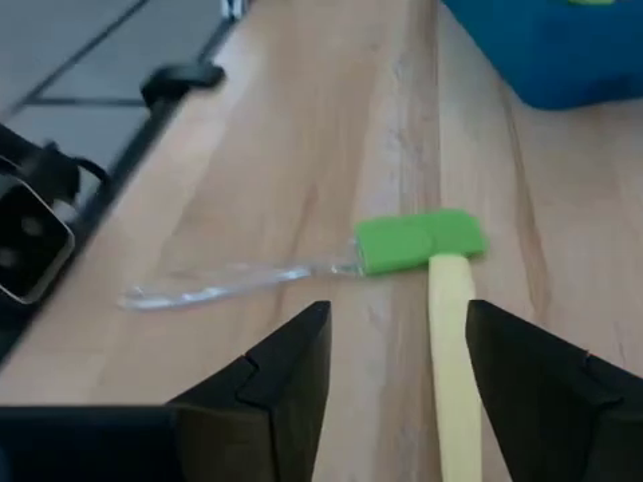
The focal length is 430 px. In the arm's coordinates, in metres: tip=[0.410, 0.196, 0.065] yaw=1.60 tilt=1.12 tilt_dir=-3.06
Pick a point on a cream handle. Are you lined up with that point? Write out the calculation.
Cream handle: at (450, 275)
Spot straight below the gripper: (402, 415)
Offset right in the picture ≈ 0.026 m
Offset up in the picture ≈ 0.060 m
Picture right, in the arm's axes = (cos(yaw), sin(yaw)) = (cos(1.60), sin(1.60)) = (-0.029, 1.000)
Picture up, in the arm's axes = (-sin(yaw), cos(yaw)) = (-1.000, -0.029)
Move = offset right * picture right + offset up * picture up = 0.026 * (-0.029, 1.000) + 0.060 * (-1.000, -0.029) = (-0.061, 0.024) m
Goal = tip + move = (0.410, 0.196) + (-0.061, 0.024) = (0.349, 0.220) m
Distance to move = sqrt((-0.061)^2 + 0.024^2) = 0.066 m
Lined up (within 0.02 m)? 0.066 >= 0.02, so no
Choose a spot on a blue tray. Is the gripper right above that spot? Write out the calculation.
Blue tray: at (575, 54)
Spot straight below the gripper: (402, 415)
Offset right in the picture ≈ 0.112 m
Offset up in the picture ≈ 0.185 m
Picture right, in the arm's axes = (cos(yaw), sin(yaw)) = (cos(1.60), sin(1.60)) = (-0.029, 1.000)
Picture up, in the arm's axes = (-sin(yaw), cos(yaw)) = (-1.000, -0.029)
Move = offset right * picture right + offset up * picture up = 0.112 * (-0.029, 1.000) + 0.185 * (-1.000, -0.029) = (-0.188, 0.107) m
Goal = tip + move = (0.410, 0.196) + (-0.188, 0.107) = (0.222, 0.303) m
Distance to move = sqrt((-0.188)^2 + 0.107^2) = 0.216 m
Lined up (within 0.02 m)? 0.216 >= 0.02, so no
